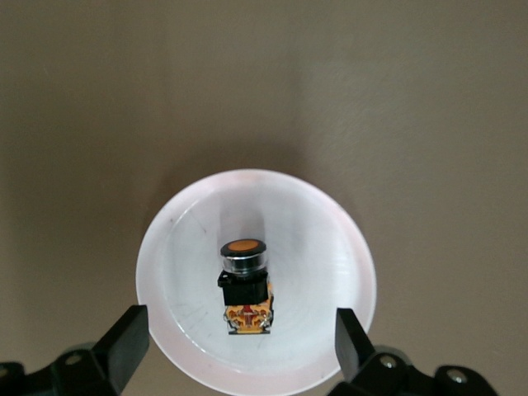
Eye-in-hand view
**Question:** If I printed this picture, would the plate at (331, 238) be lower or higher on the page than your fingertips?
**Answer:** higher

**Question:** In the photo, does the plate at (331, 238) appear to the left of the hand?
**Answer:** no

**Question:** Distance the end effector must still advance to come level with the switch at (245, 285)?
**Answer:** 0.067m

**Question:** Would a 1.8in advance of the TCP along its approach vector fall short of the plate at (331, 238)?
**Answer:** yes

